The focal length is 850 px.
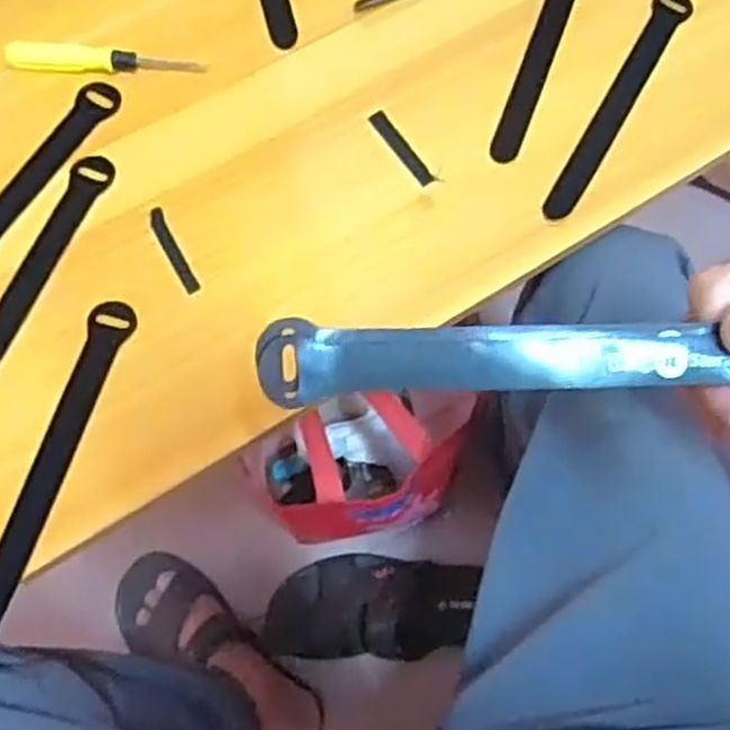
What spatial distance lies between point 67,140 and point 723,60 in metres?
0.43

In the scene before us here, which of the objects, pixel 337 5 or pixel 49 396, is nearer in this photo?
pixel 49 396

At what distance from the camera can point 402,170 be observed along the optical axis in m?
0.54

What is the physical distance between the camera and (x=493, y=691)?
21.18 inches

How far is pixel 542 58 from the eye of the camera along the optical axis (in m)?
0.55

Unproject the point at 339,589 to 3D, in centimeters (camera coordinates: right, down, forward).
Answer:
(-2.5, 23.5, 91.0)

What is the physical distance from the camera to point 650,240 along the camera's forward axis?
1.766 ft

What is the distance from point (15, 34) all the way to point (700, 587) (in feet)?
1.82

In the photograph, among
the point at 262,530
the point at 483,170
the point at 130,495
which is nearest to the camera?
the point at 130,495

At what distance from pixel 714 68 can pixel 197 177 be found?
1.131ft

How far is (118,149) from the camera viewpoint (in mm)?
546

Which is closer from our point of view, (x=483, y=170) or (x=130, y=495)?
(x=130, y=495)

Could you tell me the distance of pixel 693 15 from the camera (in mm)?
557

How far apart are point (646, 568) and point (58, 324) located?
375mm

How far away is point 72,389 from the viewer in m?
0.50

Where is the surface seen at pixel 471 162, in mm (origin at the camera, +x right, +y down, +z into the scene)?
(68, -129, 532)

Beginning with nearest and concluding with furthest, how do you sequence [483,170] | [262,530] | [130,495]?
[130,495] < [483,170] < [262,530]

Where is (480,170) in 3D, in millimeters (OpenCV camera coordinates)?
(74, -123, 530)

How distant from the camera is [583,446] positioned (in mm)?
520

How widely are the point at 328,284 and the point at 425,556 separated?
0.50 m

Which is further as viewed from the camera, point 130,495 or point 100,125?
point 100,125

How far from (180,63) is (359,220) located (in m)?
0.16

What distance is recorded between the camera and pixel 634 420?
19.86 inches
